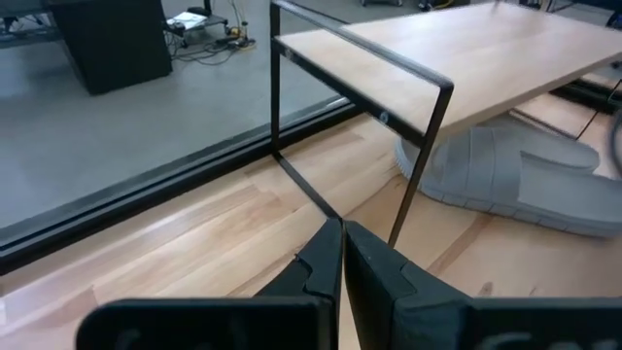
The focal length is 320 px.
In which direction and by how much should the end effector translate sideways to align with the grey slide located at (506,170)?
It comes to 19.5 centimetres to the right.
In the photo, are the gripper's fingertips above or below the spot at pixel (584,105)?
In the photo, the gripper's fingertips are below the spot at pixel (584,105).
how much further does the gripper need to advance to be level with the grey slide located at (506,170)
22.1 centimetres.
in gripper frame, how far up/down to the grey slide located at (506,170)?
Go 5.1 centimetres down.
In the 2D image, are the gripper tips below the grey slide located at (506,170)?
Yes.
